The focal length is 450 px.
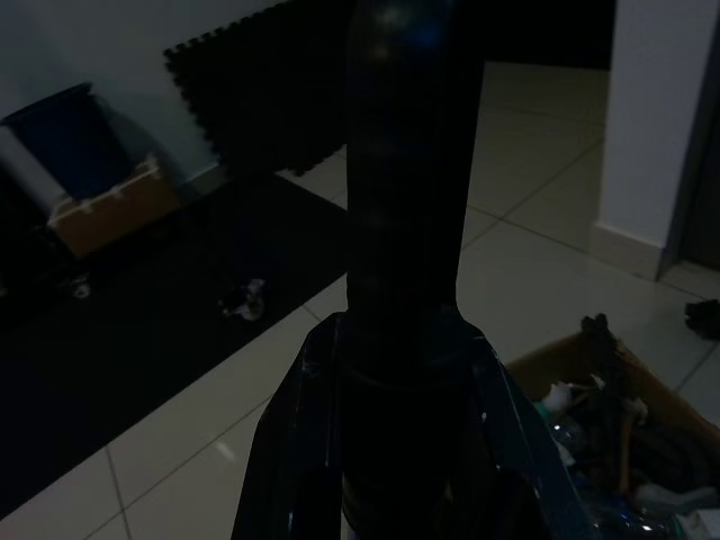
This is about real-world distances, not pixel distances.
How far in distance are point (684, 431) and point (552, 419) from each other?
0.15m

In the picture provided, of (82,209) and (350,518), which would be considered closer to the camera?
(350,518)

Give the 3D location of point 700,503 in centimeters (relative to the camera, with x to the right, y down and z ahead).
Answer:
(37.7, 25.8, 49.8)

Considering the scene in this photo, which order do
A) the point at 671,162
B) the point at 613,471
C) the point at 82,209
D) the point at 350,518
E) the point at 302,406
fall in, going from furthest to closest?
1. the point at 82,209
2. the point at 671,162
3. the point at 613,471
4. the point at 350,518
5. the point at 302,406

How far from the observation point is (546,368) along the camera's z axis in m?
0.67

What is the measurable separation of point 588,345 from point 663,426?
0.432 ft

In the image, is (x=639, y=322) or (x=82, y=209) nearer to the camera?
(x=639, y=322)

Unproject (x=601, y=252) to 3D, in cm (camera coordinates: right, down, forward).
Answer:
(51.0, -4.6, 95.3)

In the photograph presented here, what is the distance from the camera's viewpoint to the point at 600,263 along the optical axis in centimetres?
95.6

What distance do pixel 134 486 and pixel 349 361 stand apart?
3.260ft

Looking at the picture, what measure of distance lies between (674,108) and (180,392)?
1.10 m

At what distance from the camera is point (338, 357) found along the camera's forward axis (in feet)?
0.24

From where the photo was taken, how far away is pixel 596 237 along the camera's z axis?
94.4cm

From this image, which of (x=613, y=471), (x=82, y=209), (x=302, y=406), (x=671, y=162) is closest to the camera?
(x=302, y=406)

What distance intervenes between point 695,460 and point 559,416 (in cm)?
15.7

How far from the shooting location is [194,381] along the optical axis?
39.99 inches

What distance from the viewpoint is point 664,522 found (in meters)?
0.51

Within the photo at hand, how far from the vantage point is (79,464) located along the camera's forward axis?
932mm

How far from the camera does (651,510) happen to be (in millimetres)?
519

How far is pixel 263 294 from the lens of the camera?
1.15m

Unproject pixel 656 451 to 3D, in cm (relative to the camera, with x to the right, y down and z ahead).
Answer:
(36.2, 22.0, 54.8)

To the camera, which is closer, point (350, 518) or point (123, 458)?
point (350, 518)

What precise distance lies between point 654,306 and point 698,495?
43.6 cm
